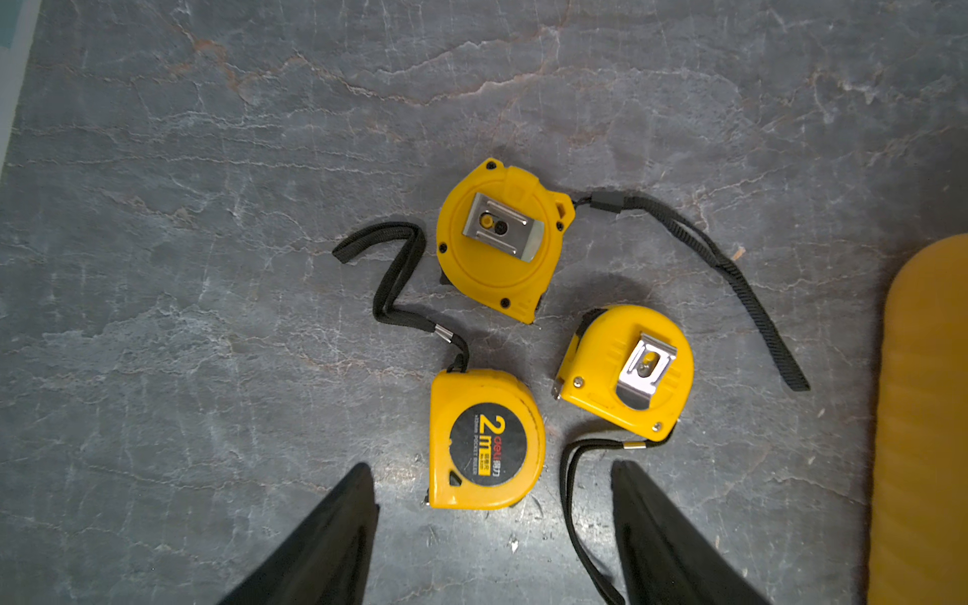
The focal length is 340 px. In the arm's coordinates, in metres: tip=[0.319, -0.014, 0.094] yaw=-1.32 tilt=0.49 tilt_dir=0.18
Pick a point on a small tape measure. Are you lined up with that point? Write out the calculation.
Small tape measure: pixel (626, 366)
Going straight down, the gripper lands at: (483, 415)
Error right in the picture ≈ 0.067 m
Error up in the picture ≈ 0.020 m
Picture right, in the arm's axes = (cos(yaw), sin(yaw)) = (cos(-1.32), sin(-1.32)) = (0.248, -0.969)
Picture up, in the arm's axes = (-sin(yaw), cos(yaw)) = (0.969, 0.248)
Move = error right · picture right + error up · picture up = 0.067 · (0.248, -0.969) + 0.020 · (0.969, 0.248) = (0.036, -0.060) m
Goal = tip + move = (0.319, -0.014) + (0.036, -0.060) = (0.355, -0.074) m
Distance to move = √(0.036² + (-0.060)²) = 0.070 m
Lined up (within 0.02 m)? 0.070 ≥ 0.02, so no
